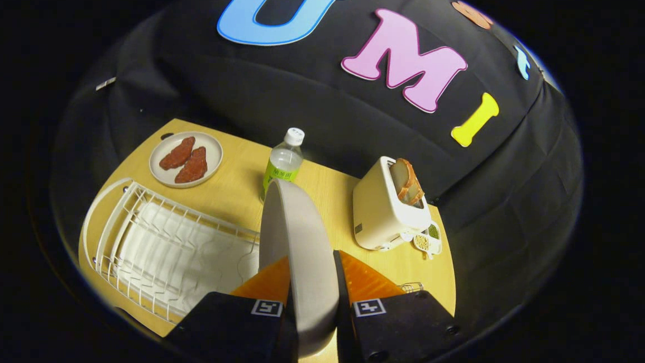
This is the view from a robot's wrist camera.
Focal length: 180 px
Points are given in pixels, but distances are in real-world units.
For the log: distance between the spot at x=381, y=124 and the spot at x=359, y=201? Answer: 30.5 centimeters.
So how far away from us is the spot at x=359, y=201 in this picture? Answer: 45.1 centimeters.
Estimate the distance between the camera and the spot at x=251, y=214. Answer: 35.6 centimeters.
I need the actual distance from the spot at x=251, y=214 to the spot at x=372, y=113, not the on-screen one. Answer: 47.5 centimeters.
